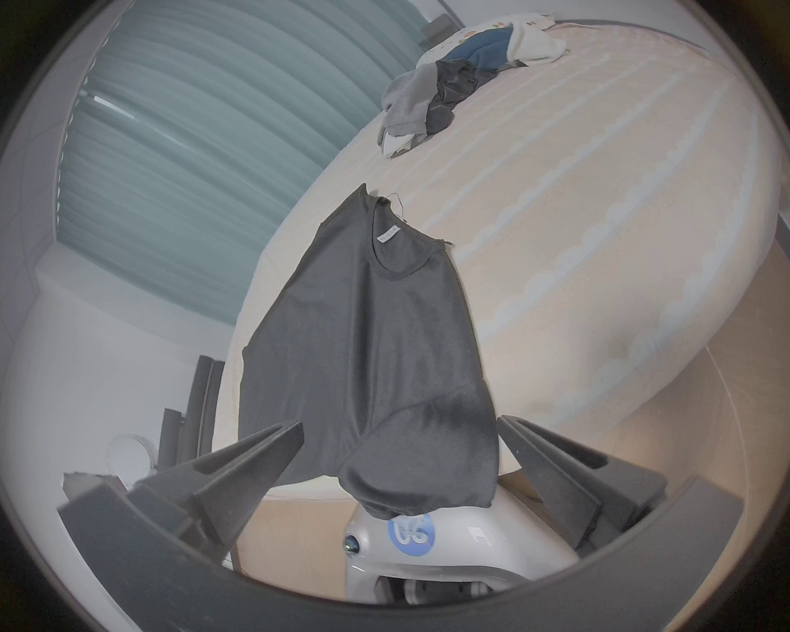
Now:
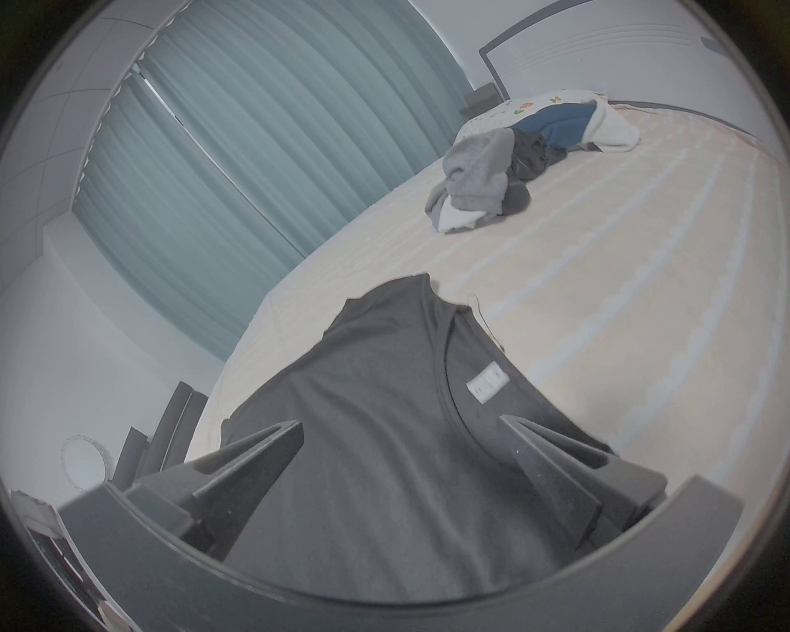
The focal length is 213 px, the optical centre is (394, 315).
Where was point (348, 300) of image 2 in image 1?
[321, 224]
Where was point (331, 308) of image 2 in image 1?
[313, 237]
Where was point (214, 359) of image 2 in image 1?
[225, 326]
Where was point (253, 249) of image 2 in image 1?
[239, 214]
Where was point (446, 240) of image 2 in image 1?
[391, 162]
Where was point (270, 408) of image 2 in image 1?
[276, 319]
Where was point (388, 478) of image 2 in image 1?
[345, 311]
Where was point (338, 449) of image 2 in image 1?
[319, 312]
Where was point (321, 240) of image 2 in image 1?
[301, 191]
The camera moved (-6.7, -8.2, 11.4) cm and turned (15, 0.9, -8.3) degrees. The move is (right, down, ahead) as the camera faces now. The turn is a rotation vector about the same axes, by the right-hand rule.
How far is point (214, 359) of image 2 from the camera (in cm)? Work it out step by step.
Match in image 1: (225, 326)
Lens distortion: too large to triangulate
Depth ≈ 197.2 cm
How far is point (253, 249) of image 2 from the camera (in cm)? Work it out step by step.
Match in image 1: (239, 214)
Lens distortion: too large to triangulate
Depth ≈ 138.9 cm
